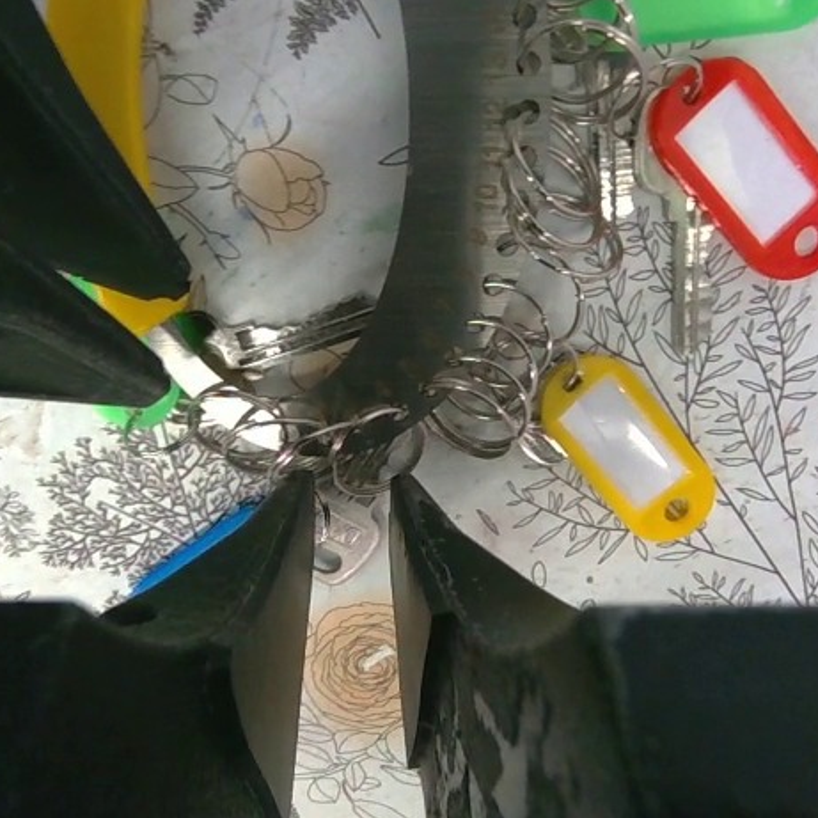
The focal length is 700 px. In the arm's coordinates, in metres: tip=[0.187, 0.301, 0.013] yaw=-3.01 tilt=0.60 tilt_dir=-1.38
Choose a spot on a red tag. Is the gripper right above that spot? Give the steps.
Red tag: pixel (735, 149)
Spot straight below the gripper: (351, 481)
Gap right in the picture ≈ 0.075 m
Gap up in the picture ≈ 0.069 m
Picture right, in the arm's axes = (cos(yaw), sin(yaw)) = (cos(-3.01), sin(-3.01)) = (-0.991, -0.131)
Picture up, in the arm's axes = (-sin(yaw), cos(yaw)) = (0.131, -0.991)
Move = gap right * picture right + gap up * picture up = 0.075 * (-0.991, -0.131) + 0.069 * (0.131, -0.991) = (-0.065, -0.078) m
Goal = tip + move = (0.187, 0.301) + (-0.065, -0.078) = (0.122, 0.223) m
Length of the move = sqrt((-0.065)^2 + (-0.078)^2) = 0.102 m
Lined up (within 0.02 m)? 0.102 >= 0.02, so no
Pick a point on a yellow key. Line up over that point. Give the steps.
Yellow key: pixel (618, 433)
Spot straight below the gripper: (351, 481)
Gap right in the picture ≈ 0.057 m
Gap up in the picture ≈ 0.012 m
Picture right, in the arm's axes = (cos(yaw), sin(yaw)) = (cos(-3.01), sin(-3.01)) = (-0.991, -0.131)
Picture up, in the arm's axes = (-sin(yaw), cos(yaw)) = (0.131, -0.991)
Move = gap right * picture right + gap up * picture up = 0.057 * (-0.991, -0.131) + 0.012 * (0.131, -0.991) = (-0.055, -0.019) m
Goal = tip + move = (0.187, 0.301) + (-0.055, -0.019) = (0.132, 0.282) m
Length of the move = sqrt((-0.055)^2 + (-0.019)^2) = 0.058 m
Lined up already (within 0.02 m)? 0.058 >= 0.02, so no
